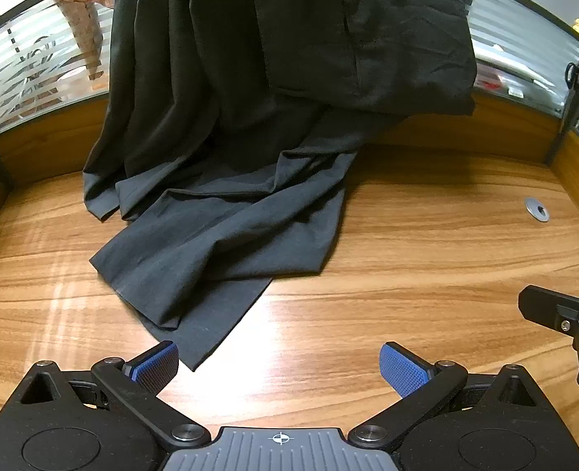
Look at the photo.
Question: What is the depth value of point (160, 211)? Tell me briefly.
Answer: The camera is 35.6 cm from point (160, 211).

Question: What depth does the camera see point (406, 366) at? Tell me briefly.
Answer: 10.4 cm, roughly.

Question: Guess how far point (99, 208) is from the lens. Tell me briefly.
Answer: I'd say 37.4 cm.

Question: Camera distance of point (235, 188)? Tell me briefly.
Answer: It's 36.4 cm away.

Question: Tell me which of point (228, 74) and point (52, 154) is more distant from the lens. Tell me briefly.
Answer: Point (52, 154), it's more distant.

